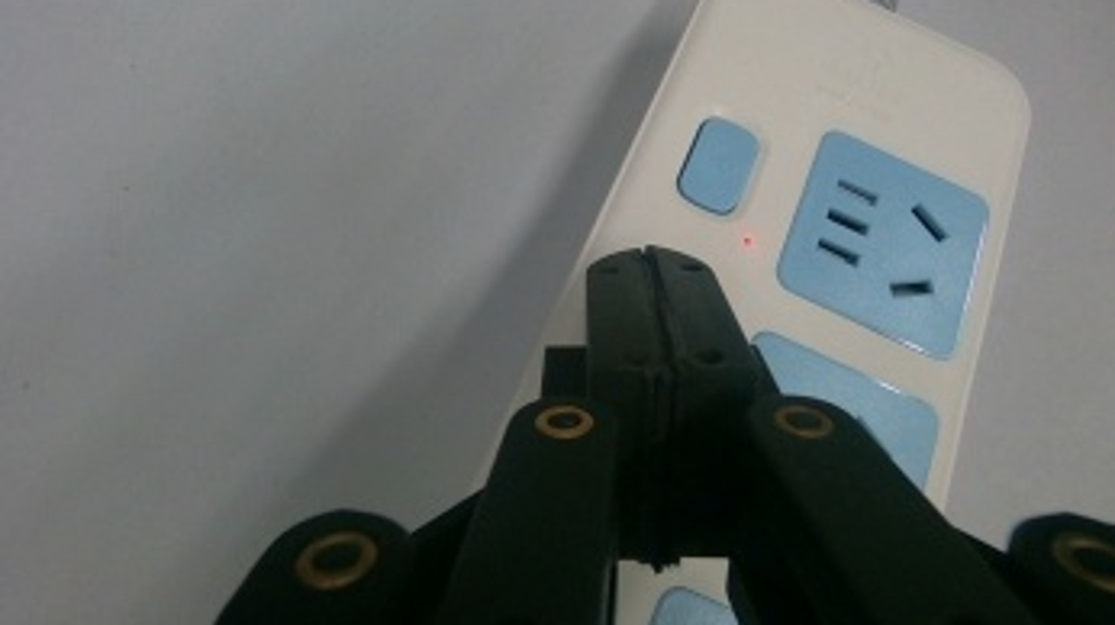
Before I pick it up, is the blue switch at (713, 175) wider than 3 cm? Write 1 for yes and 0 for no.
0
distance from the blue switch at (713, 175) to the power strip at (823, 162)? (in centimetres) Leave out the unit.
2.1
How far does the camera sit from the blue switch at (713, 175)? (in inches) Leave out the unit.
5.0
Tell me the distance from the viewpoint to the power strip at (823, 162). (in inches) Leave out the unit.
5.1
